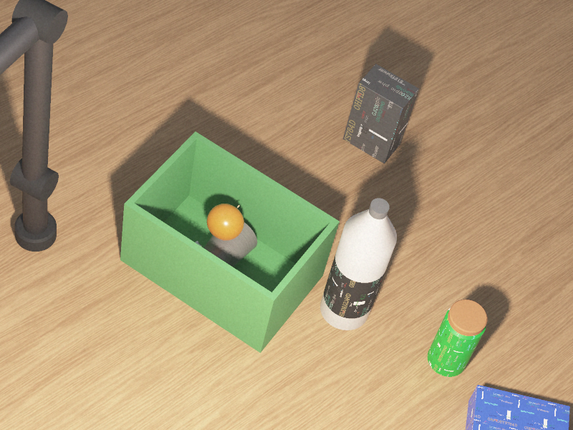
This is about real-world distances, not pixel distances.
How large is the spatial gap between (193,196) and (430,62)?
0.617m

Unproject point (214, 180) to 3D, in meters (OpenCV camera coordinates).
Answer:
(-0.127, -0.060, 2.275)

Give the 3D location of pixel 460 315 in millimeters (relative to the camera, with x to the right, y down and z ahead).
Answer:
(285, 165, 2105)

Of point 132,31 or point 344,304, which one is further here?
point 132,31

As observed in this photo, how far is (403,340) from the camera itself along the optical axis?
224.4cm

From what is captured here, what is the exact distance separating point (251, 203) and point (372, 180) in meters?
0.294

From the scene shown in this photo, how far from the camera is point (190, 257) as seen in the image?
2.112m

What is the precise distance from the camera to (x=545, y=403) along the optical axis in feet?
7.025

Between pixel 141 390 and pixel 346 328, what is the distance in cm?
37.4

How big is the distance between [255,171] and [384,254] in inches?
11.30

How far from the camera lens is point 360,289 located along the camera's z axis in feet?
6.989

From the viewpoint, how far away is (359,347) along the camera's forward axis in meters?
2.223

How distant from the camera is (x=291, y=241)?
7.417 ft

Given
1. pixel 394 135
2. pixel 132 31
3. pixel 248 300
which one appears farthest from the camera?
pixel 132 31

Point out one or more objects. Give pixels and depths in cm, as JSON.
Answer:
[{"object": "box", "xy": [380, 113], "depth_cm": 237.7}, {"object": "bottle", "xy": [359, 266], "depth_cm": 207.9}]

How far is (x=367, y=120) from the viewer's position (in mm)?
2411

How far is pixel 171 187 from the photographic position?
2245mm
